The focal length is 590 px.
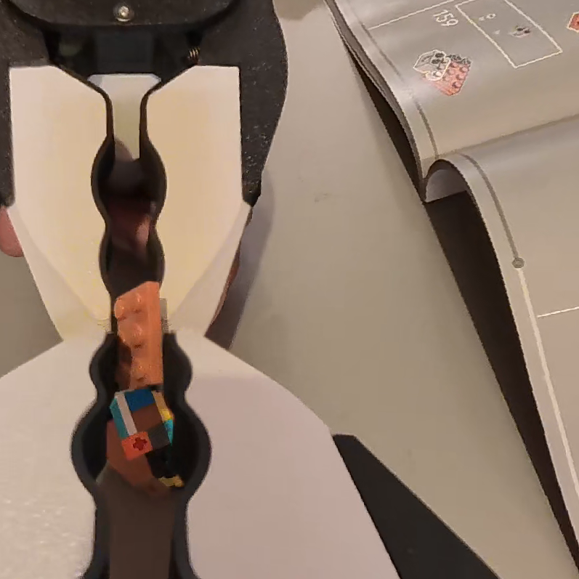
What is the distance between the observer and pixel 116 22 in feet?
0.549

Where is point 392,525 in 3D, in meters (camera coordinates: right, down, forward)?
(0.013, 0.033, 0.082)

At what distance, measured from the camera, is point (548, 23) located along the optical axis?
288 mm

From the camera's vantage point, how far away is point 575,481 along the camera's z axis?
20.3 centimetres

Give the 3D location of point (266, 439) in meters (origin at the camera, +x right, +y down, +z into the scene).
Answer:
(-0.004, 0.025, 0.094)

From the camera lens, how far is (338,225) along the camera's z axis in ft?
0.878

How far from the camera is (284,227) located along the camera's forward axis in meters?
0.268

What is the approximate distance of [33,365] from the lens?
102 millimetres

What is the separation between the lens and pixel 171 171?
16.1 cm

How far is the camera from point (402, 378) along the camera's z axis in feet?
0.767

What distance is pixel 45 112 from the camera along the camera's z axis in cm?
15.6
